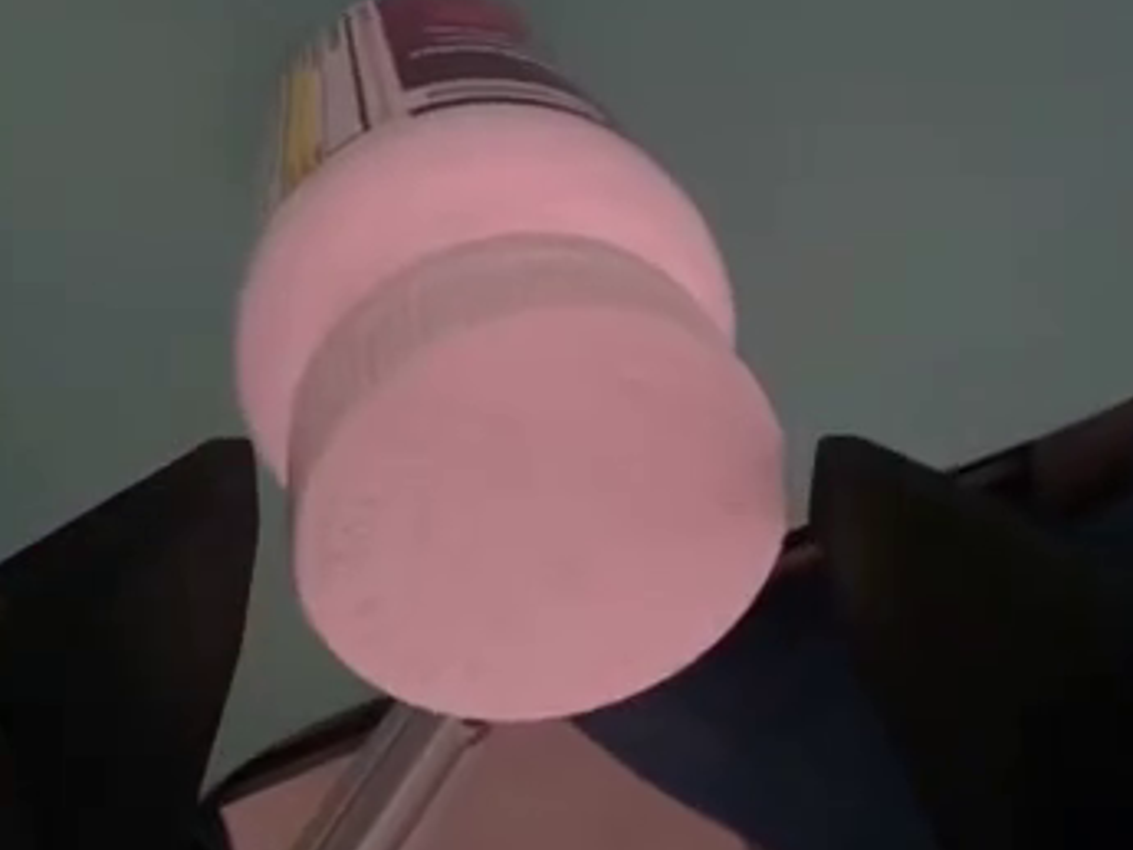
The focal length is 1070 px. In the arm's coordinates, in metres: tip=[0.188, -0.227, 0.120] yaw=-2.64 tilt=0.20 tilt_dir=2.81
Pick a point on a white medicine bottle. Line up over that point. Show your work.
White medicine bottle: pixel (484, 329)
Spot straight below the gripper: (534, 471)
Gap right in the image ≈ -0.005 m
Gap up in the image ≈ 0.015 m
Image right, in the arm's axes = (cos(yaw), sin(yaw)) = (cos(-2.64), sin(-2.64)) = (-0.877, -0.481)
Image up, in the arm's axes = (-sin(yaw), cos(yaw)) = (0.481, -0.877)
Move = gap right * image right + gap up * image up = -0.005 * (-0.877, -0.481) + 0.015 * (0.481, -0.877) = (0.012, -0.011) m
Goal = tip + move = (0.188, -0.227) + (0.012, -0.011) = (0.200, -0.238) m
Distance to move = sqrt(0.012^2 + (-0.011)^2) = 0.016 m
Lined up already (within 0.02 m)? 0.016 < 0.02, so yes
